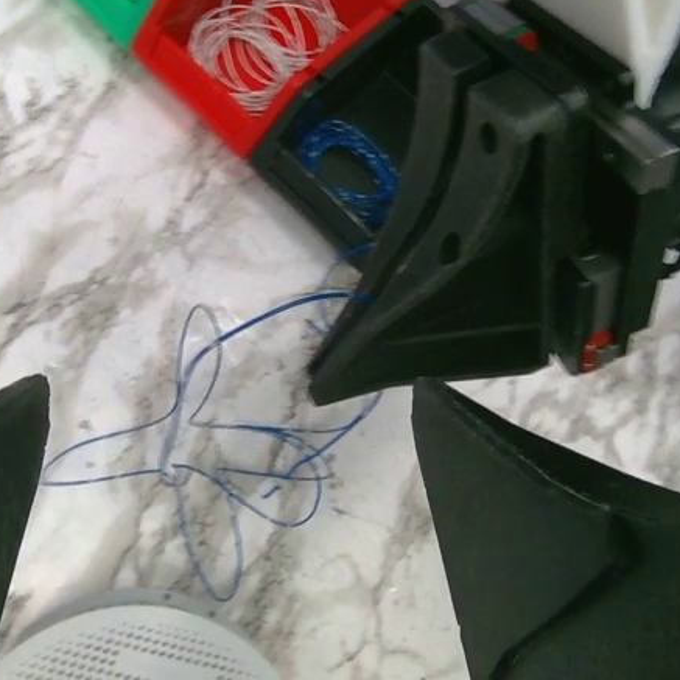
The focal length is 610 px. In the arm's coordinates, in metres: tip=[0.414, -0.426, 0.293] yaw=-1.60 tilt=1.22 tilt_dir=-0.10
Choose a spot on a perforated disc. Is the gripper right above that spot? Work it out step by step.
Perforated disc: pixel (122, 641)
Spot straight below the gripper: (167, 479)
Gap right in the picture ~ -0.023 m
Gap up in the picture ~ -0.086 m
Picture right, in the arm's axes = (cos(yaw), sin(yaw)) = (cos(-1.60), sin(-1.60)) = (-0.029, -1.000)
Picture up, in the arm's axes = (-sin(yaw), cos(yaw)) = (1.000, -0.029)
Move = gap right * picture right + gap up * picture up = -0.023 * (-0.029, -1.000) + (-0.086) * (1.000, -0.029) = (-0.085, 0.025) m
Goal = tip + move = (0.414, -0.426) + (-0.085, 0.025) = (0.329, -0.401) m
Length of the move = sqrt((-0.085)**2 + 0.025**2) = 0.089 m
Lined up (within 0.02 m)? 0.089 >= 0.02, so no
